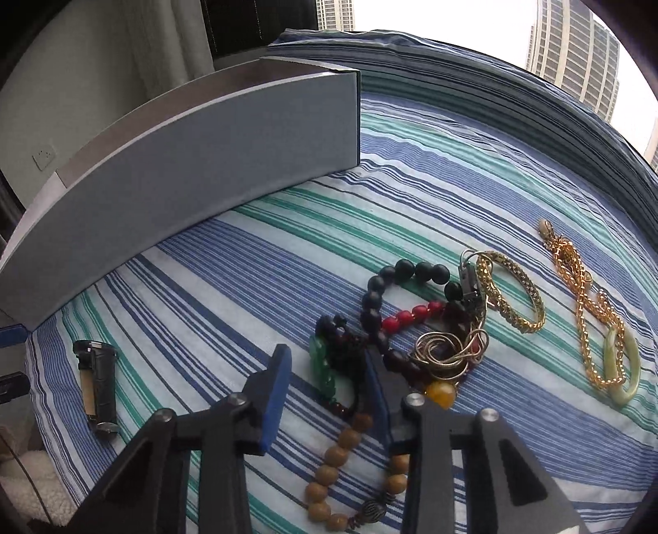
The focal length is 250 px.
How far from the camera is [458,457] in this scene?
0.326ft

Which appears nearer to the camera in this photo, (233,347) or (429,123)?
(233,347)

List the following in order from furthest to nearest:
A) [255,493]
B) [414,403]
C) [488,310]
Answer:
[488,310], [255,493], [414,403]

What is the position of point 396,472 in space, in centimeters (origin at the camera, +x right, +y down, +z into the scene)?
(3.6, 9.4, 9.6)

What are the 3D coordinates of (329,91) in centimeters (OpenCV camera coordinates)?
(0.4, -15.3, 15.8)

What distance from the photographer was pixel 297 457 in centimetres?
11.0

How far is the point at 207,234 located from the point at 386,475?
22.0 cm

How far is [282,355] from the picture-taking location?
10.6cm

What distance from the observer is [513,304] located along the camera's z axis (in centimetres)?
14.4

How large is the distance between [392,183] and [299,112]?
106mm

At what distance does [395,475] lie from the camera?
9.5 cm

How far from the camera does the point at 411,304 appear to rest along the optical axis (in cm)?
15.2

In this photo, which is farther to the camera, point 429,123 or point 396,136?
point 429,123

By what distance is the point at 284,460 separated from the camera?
0.109 m

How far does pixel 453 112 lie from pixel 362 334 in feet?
1.406

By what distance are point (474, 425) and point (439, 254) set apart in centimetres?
13.2

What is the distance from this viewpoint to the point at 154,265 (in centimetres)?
18.7
